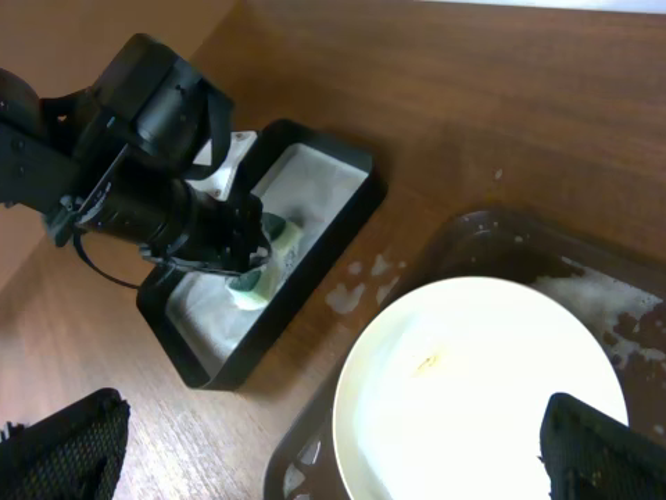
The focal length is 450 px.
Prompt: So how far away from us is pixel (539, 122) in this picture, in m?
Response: 0.388 meters

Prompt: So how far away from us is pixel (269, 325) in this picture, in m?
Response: 0.412 meters

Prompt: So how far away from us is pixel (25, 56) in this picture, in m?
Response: 0.714 meters

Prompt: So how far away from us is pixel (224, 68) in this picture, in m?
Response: 0.771 meters

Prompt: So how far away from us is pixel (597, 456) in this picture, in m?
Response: 0.075 meters

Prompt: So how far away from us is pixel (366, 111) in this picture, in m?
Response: 0.517 meters

